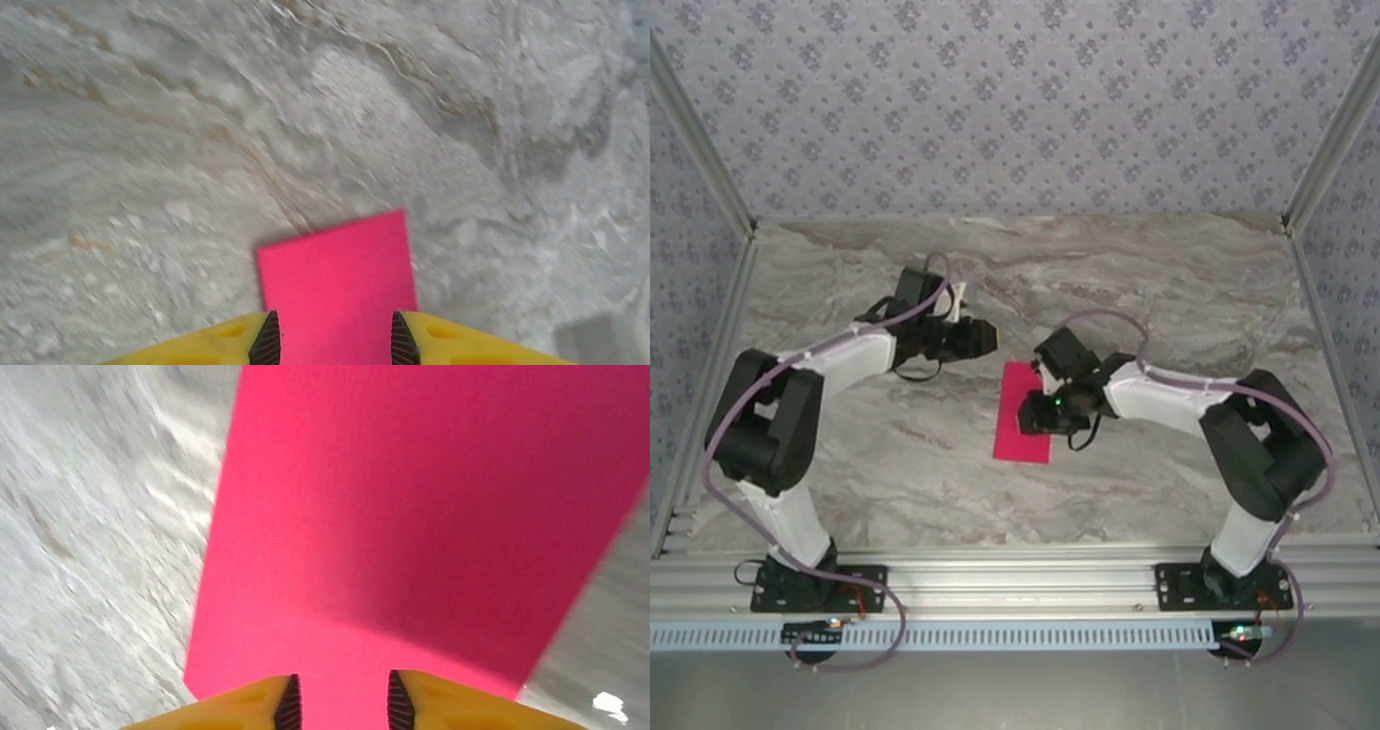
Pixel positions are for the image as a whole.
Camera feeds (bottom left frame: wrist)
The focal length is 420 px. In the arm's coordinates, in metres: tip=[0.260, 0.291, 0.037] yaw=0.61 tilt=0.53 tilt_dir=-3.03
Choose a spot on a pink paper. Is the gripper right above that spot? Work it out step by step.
Pink paper: at (426, 490)
Where the gripper would land: (383, 648)
Error right in the picture ≈ 0.011 m
Error up in the picture ≈ 0.044 m
Picture right, in the arm's axes = (cos(yaw), sin(yaw)) = (cos(0.61), sin(0.61)) = (0.820, 0.573)
Picture up, in the arm's axes = (-sin(yaw), cos(yaw)) = (-0.573, 0.820)
Move = error right × picture right + error up × picture up = 0.011 × (0.820, 0.573) + 0.044 × (-0.573, 0.820) = (-0.016, 0.042) m
Goal = tip + move = (0.260, 0.291) + (-0.016, 0.042) = (0.244, 0.333) m
Length of the move = √((-0.016)² + 0.042²) = 0.045 m
Lined up (within 0.02 m)? 0.045 ≥ 0.02, so no
